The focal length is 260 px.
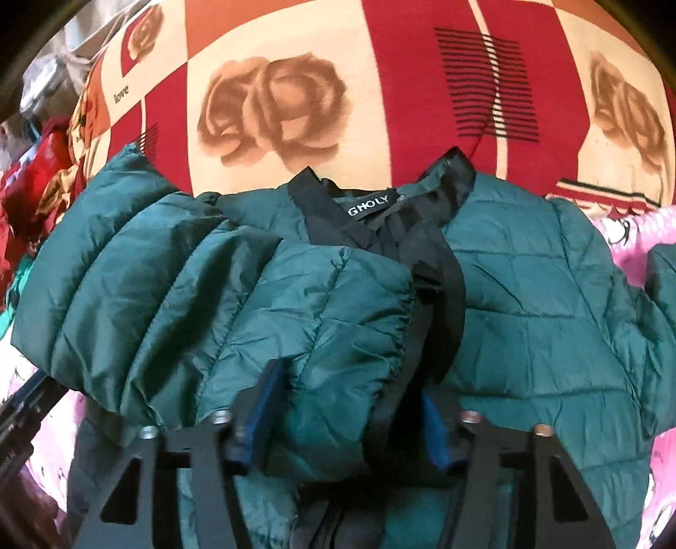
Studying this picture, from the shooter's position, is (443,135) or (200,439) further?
(443,135)

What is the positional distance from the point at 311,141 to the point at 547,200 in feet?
0.81

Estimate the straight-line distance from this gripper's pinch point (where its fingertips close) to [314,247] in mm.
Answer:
75

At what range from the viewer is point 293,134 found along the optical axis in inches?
9.53

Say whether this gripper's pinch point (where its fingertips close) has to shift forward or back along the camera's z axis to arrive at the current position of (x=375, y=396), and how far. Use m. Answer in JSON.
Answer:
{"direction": "back", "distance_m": 0.034}

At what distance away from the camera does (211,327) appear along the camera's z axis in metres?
0.12

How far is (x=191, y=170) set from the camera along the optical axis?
0.933ft

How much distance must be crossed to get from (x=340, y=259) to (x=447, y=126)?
195 millimetres

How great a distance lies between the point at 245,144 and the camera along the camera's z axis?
256 millimetres

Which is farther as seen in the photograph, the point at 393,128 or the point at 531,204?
the point at 393,128

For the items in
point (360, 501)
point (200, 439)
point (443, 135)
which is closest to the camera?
point (200, 439)

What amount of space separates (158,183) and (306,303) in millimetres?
125

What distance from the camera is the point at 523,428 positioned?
98mm

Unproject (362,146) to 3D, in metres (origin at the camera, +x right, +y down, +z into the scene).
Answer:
(0.023, -0.157, 0.235)

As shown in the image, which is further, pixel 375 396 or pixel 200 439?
pixel 375 396

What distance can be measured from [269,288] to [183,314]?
4.9cm

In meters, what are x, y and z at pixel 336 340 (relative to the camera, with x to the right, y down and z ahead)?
(-0.002, 0.018, 0.113)

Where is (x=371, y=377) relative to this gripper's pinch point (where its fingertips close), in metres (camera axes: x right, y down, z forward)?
(0.011, -0.005, -0.029)

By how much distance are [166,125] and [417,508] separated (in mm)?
504

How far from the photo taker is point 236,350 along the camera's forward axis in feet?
0.39

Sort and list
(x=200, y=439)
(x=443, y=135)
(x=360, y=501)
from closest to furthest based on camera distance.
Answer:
1. (x=200, y=439)
2. (x=360, y=501)
3. (x=443, y=135)

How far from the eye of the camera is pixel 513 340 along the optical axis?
13.0cm

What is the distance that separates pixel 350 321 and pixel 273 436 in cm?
6.2

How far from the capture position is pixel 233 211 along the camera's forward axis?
23.2 cm

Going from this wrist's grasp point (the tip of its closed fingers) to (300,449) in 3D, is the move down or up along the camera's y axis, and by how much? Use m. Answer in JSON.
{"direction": "down", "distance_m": 0.025}

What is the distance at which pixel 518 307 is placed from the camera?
0.460 feet

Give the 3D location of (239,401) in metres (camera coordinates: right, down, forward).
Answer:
(-0.036, 0.037, 0.084)
